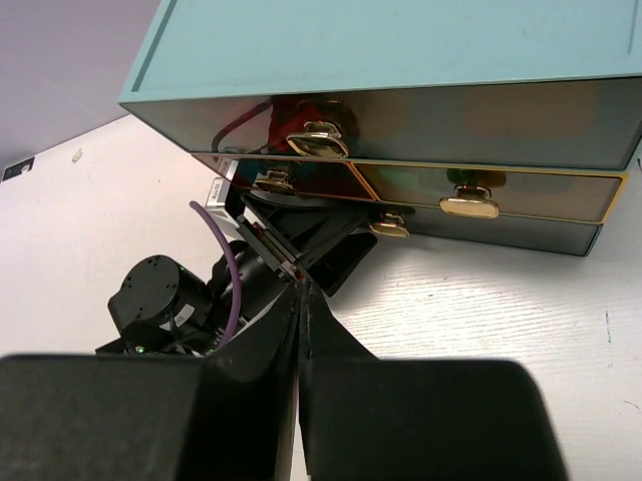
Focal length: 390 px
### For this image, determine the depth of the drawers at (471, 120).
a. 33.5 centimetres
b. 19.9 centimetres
b

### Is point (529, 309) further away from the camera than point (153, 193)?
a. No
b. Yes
a

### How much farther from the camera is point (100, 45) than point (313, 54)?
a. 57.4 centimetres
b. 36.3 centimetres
b

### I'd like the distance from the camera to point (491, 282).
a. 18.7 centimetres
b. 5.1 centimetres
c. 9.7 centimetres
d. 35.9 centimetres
d

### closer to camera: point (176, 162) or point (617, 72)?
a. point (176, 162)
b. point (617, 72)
b

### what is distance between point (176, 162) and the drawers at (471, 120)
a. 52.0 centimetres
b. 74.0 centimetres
a

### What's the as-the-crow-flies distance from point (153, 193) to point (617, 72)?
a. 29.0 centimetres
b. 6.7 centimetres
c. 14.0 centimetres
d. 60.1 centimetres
d

